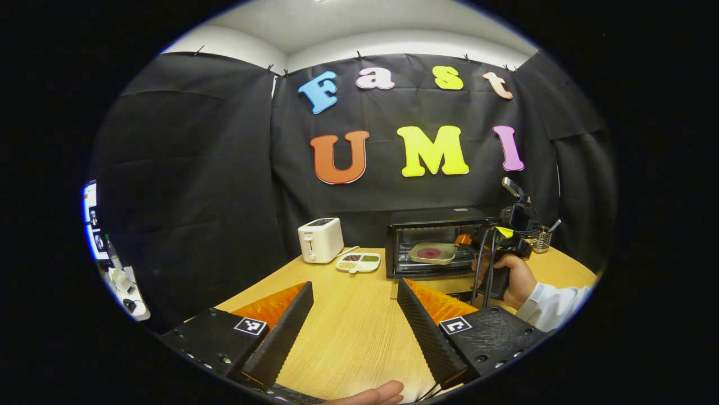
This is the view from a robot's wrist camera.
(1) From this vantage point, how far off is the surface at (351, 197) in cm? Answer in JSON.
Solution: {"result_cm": 87.1}
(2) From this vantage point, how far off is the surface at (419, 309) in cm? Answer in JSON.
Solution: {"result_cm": 9.1}
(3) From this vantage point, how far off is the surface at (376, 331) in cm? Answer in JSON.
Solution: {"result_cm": 28.0}
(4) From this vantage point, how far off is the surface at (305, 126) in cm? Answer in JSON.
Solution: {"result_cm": 90.6}
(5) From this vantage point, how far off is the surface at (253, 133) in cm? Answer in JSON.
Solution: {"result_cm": 76.7}
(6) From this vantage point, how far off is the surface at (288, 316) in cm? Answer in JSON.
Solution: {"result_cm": 8.2}
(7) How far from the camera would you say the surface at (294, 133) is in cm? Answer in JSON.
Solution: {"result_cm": 89.1}
